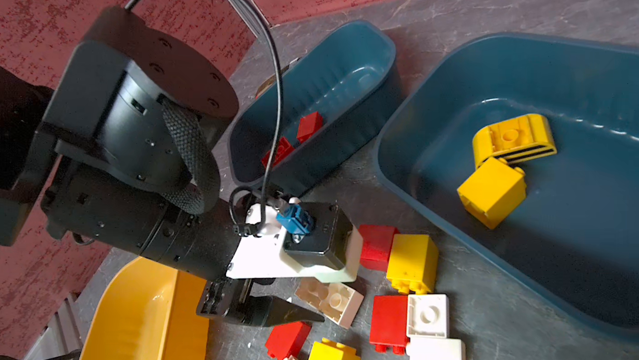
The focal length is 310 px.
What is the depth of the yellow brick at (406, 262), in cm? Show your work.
Real span ≈ 3.9 cm
Edge pixels: (389, 261), (436, 266)
Span in pixels = sqrt((436 - 389)^2 + (266 - 261)^2) = 47 px
Distance from the camera = focal length * real span / span in pixels = 310 * 3.9 / 47 = 25.7 cm
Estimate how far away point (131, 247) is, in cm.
19.6
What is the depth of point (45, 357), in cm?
57.0
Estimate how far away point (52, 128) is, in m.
0.149
